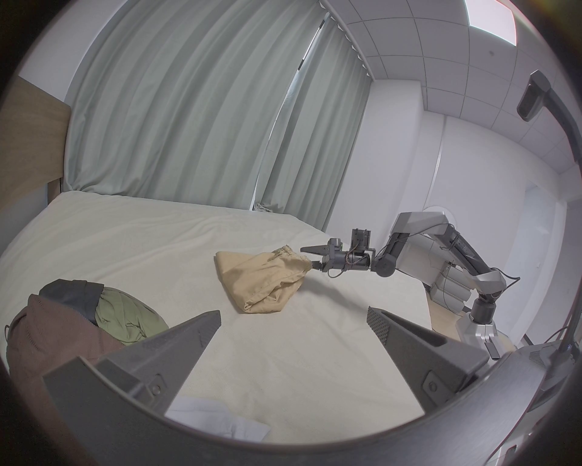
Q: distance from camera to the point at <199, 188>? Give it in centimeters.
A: 103.8 centimeters
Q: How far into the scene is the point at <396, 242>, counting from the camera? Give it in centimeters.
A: 38.1 centimeters
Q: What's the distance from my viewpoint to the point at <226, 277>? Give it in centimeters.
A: 38.8 centimeters
